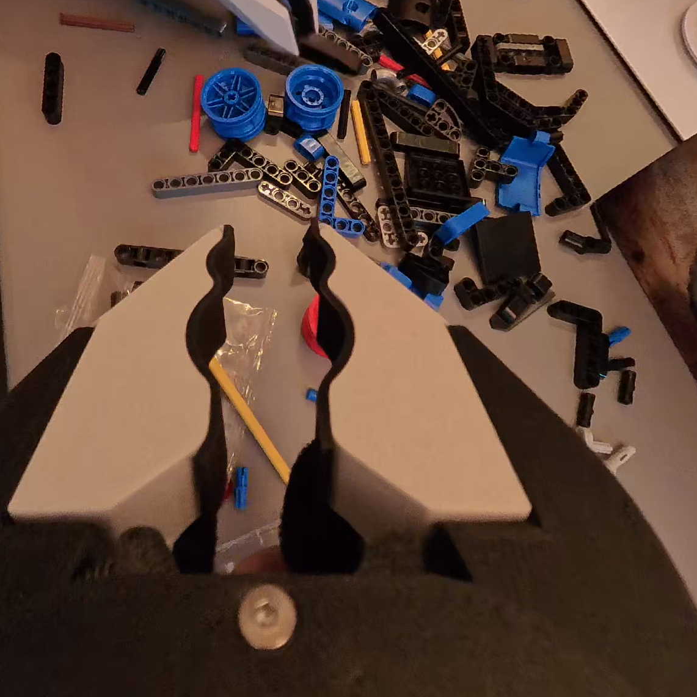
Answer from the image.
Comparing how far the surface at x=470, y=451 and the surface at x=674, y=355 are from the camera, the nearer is the surface at x=470, y=451.
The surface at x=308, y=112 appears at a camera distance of 23.5 centimetres.
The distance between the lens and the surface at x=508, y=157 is 27.8 centimetres.
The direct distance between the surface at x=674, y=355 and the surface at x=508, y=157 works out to 13.0 centimetres.
